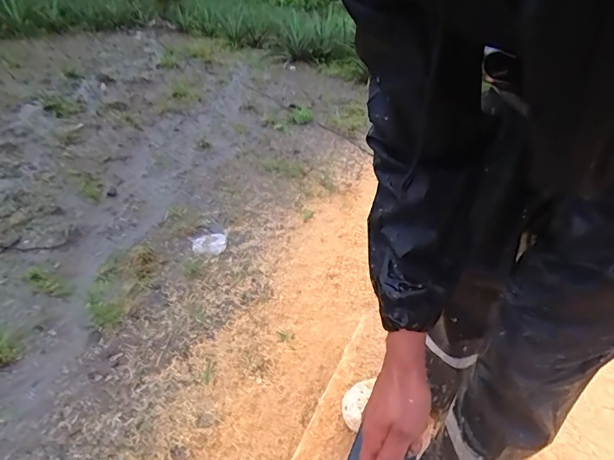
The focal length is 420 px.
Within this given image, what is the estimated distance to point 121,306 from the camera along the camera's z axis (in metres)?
1.441

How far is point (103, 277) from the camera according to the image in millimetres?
1565

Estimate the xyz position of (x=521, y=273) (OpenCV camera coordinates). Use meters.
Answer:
(0.287, 0.058, 0.556)

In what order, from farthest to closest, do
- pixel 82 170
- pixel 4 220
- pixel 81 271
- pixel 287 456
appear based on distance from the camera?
pixel 82 170
pixel 4 220
pixel 81 271
pixel 287 456

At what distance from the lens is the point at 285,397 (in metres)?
1.183

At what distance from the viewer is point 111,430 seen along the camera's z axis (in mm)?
1068

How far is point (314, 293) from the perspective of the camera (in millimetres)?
1589

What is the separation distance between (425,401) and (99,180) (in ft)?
7.470

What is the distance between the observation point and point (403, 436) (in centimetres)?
44.3

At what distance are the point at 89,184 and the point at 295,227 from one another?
45.68 inches

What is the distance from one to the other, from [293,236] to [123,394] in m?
0.968

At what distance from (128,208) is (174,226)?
0.993ft

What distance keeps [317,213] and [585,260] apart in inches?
64.81

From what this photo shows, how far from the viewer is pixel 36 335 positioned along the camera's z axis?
1.307 metres

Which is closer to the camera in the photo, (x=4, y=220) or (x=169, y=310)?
(x=169, y=310)

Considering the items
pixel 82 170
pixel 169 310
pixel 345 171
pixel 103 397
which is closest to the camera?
pixel 103 397

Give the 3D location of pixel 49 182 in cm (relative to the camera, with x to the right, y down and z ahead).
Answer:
(-137.9, -25.3, 223.2)

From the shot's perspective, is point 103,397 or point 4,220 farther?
point 4,220

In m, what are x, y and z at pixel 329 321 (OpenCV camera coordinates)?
(0.079, 0.322, 1.468)

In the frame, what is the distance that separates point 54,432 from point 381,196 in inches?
42.49

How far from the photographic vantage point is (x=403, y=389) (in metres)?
0.456

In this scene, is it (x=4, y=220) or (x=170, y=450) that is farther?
(x=4, y=220)

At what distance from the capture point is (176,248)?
1775 mm
